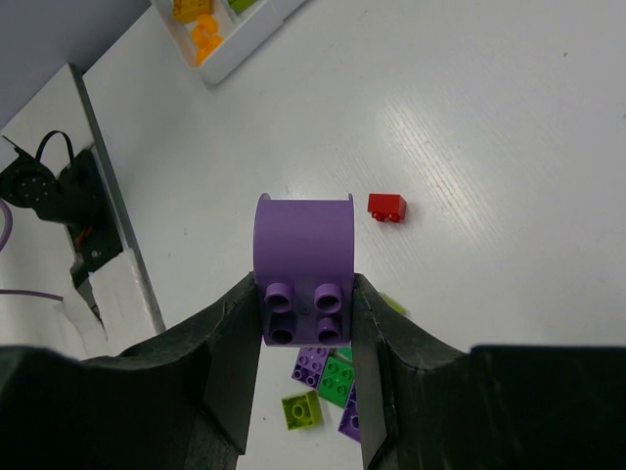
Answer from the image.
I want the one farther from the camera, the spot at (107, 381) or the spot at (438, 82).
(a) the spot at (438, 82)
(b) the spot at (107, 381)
a
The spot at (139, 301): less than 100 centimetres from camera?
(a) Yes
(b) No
a
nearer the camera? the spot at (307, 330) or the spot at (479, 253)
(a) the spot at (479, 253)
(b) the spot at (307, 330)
b
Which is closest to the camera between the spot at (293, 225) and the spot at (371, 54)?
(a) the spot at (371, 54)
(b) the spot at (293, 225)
b
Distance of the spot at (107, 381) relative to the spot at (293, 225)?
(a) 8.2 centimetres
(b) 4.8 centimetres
a
